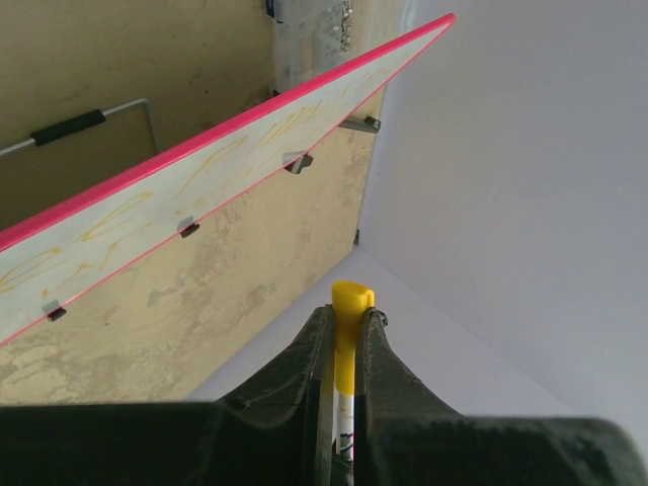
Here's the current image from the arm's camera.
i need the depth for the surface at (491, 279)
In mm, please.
It's roughly 839 mm from the lens.
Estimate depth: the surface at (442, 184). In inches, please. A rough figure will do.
31 in or so.
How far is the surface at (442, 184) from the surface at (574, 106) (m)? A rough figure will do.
About 0.28 m apart.
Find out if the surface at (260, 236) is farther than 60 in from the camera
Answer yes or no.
no
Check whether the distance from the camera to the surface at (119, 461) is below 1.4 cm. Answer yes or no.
no
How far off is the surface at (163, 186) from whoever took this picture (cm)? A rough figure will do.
Roughly 24 cm from the viewpoint.
